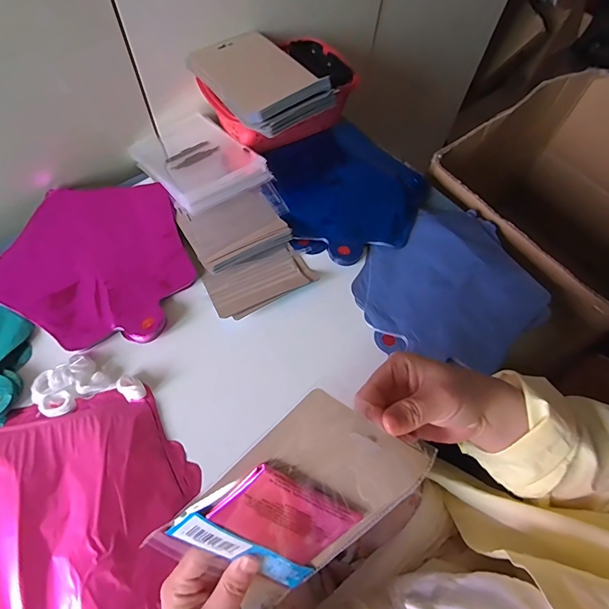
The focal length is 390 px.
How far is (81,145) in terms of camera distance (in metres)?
0.619

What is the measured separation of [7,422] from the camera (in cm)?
38.9

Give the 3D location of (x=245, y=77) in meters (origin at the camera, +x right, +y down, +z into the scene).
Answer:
(-0.079, -0.305, 0.522)

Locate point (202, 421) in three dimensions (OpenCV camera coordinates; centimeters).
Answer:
(-10.6, 12.2, 40.4)

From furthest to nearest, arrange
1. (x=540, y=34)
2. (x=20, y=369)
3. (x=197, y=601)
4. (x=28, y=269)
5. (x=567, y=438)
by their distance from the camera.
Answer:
1. (x=540, y=34)
2. (x=28, y=269)
3. (x=20, y=369)
4. (x=567, y=438)
5. (x=197, y=601)

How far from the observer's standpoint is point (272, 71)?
53.1 centimetres

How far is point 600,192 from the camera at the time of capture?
92.2cm

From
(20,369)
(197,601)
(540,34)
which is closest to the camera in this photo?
(197,601)

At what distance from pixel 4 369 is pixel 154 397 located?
0.536 feet

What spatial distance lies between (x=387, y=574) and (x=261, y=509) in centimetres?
33.0

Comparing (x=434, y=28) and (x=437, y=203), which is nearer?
(x=437, y=203)

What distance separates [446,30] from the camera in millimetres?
1133

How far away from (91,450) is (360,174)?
18.96 inches

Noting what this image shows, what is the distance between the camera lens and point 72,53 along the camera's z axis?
571mm

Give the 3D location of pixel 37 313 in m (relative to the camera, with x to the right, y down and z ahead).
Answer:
(-0.305, 0.010, 0.444)

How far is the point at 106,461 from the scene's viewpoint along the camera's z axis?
372mm

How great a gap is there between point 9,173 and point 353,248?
1.706 ft

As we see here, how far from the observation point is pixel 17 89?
556 mm

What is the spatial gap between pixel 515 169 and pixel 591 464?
915 mm

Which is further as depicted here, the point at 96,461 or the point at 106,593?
the point at 96,461

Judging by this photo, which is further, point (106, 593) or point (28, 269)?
point (28, 269)

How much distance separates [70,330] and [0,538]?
201mm

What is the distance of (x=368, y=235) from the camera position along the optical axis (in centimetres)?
52.0
